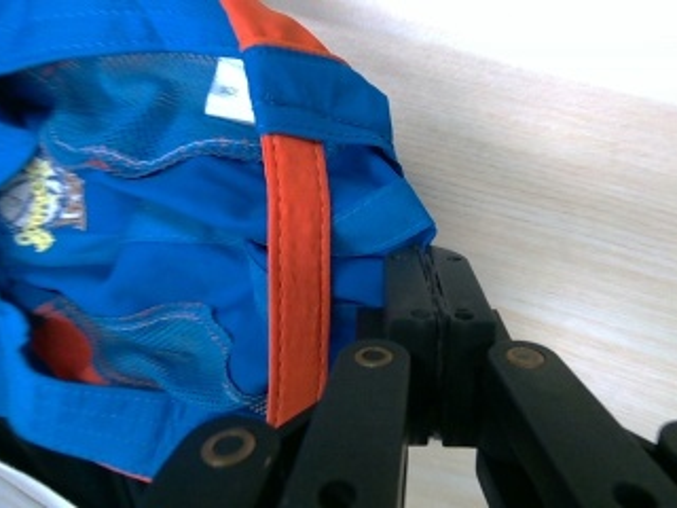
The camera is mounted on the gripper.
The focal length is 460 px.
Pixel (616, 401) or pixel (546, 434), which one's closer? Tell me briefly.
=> Should be pixel (546, 434).
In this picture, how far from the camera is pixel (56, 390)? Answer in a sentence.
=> I'd say 15.3 centimetres.
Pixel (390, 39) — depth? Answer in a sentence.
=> The depth is 16.0 centimetres.
